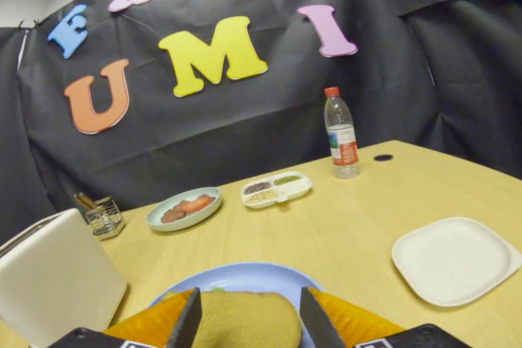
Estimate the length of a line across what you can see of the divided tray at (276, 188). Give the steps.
Physical size ≈ 16.6 cm
Edge pixels: (241, 199), (310, 180)
Size in the image = sqrt((310 - 241)^2 + (199 - 180)^2) = 72 px
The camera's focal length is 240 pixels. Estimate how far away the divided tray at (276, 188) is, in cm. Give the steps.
Depth = focal length * physical size / size in the image = 240 * 16.6 / 72 = 55.3 cm
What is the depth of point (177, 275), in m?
0.33
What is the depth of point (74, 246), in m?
0.22
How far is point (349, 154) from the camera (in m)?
0.49
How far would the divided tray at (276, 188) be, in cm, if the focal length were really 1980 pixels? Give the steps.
Depth = focal length * physical size / size in the image = 1980 * 16.6 / 72 = 456.5 cm
